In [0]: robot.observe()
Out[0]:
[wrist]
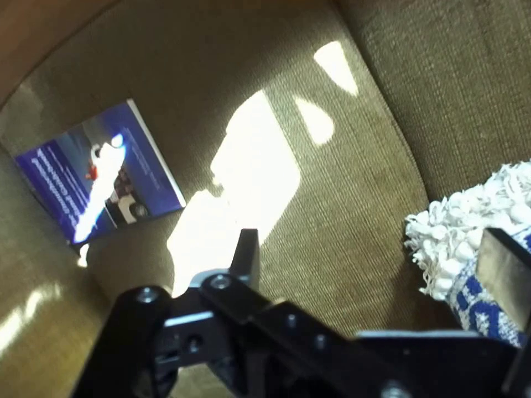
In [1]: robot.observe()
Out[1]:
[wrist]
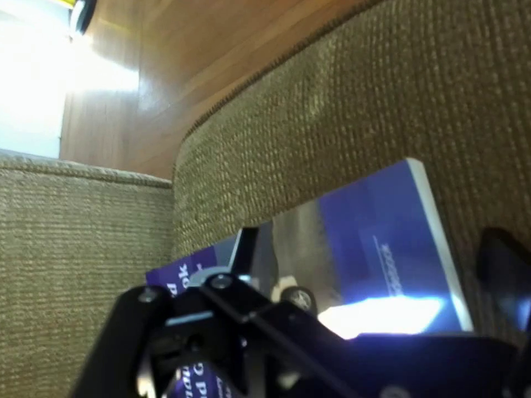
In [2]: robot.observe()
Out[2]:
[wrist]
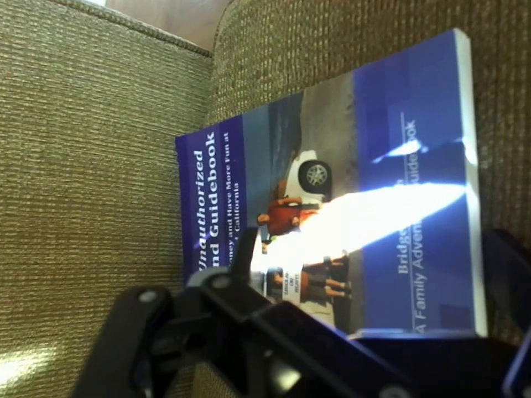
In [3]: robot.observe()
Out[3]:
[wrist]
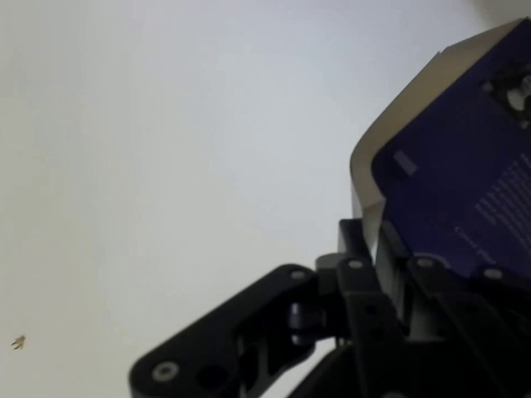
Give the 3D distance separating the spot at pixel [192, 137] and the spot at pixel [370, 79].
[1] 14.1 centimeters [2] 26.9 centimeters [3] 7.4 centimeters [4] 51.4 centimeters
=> [2] 26.9 centimeters
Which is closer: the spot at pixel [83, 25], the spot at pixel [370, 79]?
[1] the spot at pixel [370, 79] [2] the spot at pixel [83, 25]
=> [1] the spot at pixel [370, 79]
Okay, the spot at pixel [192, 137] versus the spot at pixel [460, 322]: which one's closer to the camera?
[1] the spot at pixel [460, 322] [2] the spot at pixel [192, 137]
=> [1] the spot at pixel [460, 322]
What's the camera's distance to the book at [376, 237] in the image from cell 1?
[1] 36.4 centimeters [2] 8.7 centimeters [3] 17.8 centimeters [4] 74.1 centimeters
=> [3] 17.8 centimeters
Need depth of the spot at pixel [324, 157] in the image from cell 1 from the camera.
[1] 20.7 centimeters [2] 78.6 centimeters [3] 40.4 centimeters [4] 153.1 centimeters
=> [1] 20.7 centimeters
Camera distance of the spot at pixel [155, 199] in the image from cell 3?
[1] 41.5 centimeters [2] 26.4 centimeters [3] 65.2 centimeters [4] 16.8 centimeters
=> [3] 65.2 centimeters
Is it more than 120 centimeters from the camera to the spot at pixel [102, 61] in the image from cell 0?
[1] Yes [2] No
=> [2] No
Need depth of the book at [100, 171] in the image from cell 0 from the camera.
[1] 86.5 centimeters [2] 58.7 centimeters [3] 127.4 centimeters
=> [2] 58.7 centimeters
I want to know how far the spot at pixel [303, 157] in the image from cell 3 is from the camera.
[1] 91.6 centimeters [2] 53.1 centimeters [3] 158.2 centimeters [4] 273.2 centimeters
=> [2] 53.1 centimeters
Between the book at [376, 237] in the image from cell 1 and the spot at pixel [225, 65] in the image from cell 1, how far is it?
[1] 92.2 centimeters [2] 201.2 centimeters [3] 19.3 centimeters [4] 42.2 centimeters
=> [1] 92.2 centimeters
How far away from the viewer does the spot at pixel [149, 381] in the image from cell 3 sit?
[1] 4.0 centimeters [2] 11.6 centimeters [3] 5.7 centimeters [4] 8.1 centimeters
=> [4] 8.1 centimeters
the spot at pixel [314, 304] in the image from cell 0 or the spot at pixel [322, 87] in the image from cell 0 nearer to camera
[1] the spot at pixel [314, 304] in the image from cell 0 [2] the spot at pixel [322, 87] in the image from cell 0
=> [2] the spot at pixel [322, 87] in the image from cell 0
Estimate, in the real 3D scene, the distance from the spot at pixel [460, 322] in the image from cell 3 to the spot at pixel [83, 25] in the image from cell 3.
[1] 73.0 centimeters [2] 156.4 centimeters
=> [1] 73.0 centimeters
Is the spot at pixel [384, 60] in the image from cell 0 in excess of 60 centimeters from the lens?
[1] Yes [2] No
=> [2] No
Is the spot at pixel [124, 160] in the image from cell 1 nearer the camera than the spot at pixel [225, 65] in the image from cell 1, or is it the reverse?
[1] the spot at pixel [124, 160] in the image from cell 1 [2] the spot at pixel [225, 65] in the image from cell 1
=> [2] the spot at pixel [225, 65] in the image from cell 1
